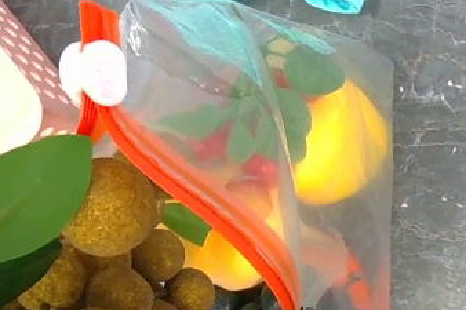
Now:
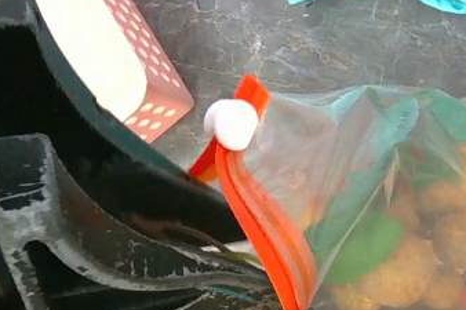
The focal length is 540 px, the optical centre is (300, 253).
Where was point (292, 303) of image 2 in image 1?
moved
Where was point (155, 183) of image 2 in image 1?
moved
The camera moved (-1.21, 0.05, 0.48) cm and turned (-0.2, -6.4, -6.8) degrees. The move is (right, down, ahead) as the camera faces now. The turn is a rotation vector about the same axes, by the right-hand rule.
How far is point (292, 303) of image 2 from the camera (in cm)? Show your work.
Match in image 1: it moved, so can't triangulate
Estimated depth ~ 13.0 cm
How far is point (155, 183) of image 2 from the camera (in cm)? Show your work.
Match in image 1: it moved, so can't triangulate
Estimated depth ~ 16.4 cm
